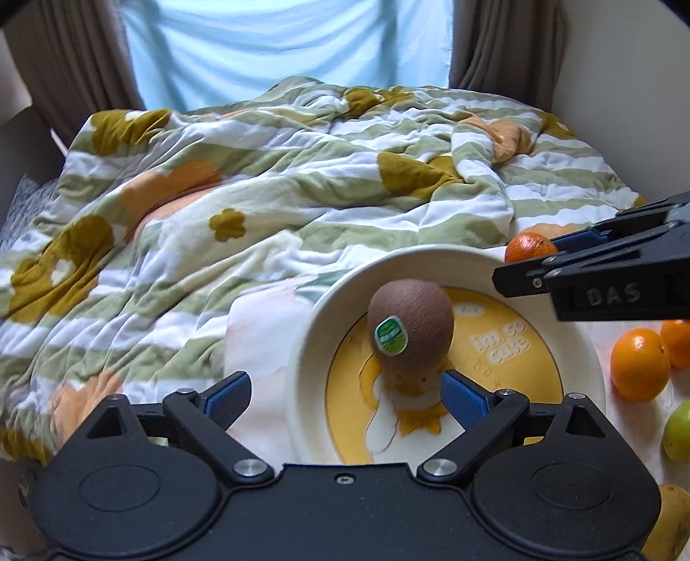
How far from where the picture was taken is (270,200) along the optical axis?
0.544 metres

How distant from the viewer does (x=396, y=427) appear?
179mm

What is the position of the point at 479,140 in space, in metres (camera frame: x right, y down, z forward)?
(0.302, -0.364, 0.616)

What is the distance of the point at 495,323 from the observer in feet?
0.694

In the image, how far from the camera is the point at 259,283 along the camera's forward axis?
0.500 meters

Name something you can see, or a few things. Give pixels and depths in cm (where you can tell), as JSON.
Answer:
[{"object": "white bowl", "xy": [302, 345], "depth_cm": 18.1}, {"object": "yellow fruit", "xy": [666, 522]}, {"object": "rumpled blanket", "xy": [259, 194], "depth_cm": 54.4}, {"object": "pale cloth", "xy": [254, 328], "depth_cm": 22.5}, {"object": "brown kiwi", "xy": [409, 326], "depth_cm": 17.3}, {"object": "pale blue curtain", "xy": [280, 47], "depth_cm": 94.4}]

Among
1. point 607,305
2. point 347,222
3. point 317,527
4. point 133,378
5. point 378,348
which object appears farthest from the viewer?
point 347,222

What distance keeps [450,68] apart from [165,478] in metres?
1.516

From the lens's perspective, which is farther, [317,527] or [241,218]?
[241,218]

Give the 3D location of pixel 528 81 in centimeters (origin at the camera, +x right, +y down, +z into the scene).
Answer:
(78.1, -94.1, 96.8)

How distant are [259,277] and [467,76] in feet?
3.915

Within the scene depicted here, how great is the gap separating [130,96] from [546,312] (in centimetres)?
137.2

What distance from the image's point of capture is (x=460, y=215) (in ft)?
1.495

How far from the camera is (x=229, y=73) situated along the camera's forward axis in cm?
98.5

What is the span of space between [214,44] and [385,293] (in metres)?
1.314

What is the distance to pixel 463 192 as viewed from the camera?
50.3 cm

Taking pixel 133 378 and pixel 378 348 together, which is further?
pixel 133 378

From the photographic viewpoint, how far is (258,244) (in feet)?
1.730
